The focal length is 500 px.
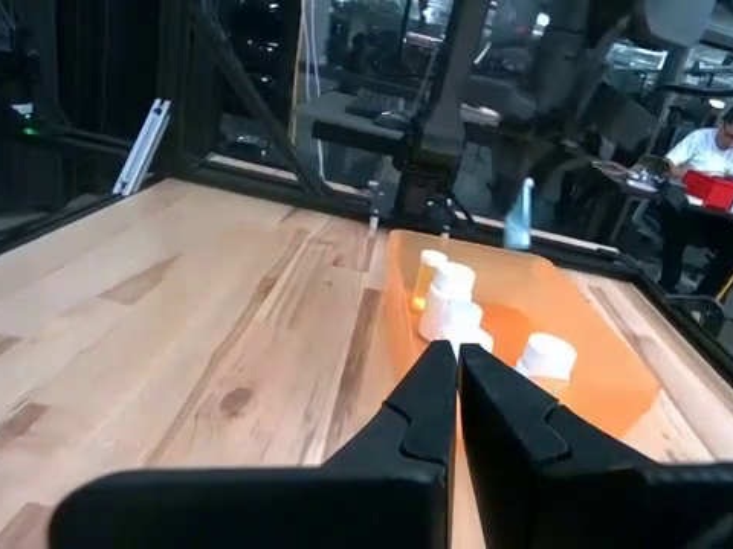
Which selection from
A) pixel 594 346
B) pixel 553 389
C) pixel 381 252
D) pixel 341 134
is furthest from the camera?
pixel 341 134

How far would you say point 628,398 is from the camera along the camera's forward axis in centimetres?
33.2

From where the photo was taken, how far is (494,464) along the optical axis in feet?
0.238

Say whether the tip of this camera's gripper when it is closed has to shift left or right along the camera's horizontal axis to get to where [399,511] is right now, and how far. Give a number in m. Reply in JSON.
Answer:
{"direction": "left", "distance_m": 0.019}

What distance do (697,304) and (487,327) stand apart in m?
0.369

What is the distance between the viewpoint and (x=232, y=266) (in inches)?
20.90

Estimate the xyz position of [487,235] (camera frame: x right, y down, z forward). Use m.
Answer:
(0.194, -0.062, 0.770)

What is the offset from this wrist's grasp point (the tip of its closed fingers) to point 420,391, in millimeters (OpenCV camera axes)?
(-12, 0, -29)

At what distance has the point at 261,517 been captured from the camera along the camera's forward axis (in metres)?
0.036

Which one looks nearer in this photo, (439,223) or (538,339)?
(538,339)

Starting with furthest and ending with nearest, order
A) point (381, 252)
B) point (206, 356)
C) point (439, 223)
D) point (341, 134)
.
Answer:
point (341, 134) → point (439, 223) → point (381, 252) → point (206, 356)

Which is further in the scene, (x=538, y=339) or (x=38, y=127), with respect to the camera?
(x=38, y=127)

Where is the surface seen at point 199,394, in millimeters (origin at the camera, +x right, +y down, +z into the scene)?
(-112, 81, 346)

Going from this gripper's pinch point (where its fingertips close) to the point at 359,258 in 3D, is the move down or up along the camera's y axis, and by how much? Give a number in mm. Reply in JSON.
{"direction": "up", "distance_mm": 39}

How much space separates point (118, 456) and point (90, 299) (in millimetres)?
182

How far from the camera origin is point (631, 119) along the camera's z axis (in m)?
0.378

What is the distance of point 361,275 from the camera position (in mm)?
574

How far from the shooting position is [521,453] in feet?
0.197

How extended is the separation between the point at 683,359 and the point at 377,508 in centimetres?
62.0

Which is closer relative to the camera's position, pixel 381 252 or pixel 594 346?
pixel 594 346

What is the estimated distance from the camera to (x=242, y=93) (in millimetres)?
724

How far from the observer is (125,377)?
1.140 feet

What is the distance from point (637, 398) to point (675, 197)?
231.0 cm

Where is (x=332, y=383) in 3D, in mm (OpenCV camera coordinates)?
(-25, 83, 382)

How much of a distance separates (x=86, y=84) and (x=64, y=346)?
89.66 inches

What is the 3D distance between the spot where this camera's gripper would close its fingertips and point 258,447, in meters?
0.238

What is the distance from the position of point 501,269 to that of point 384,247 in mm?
174
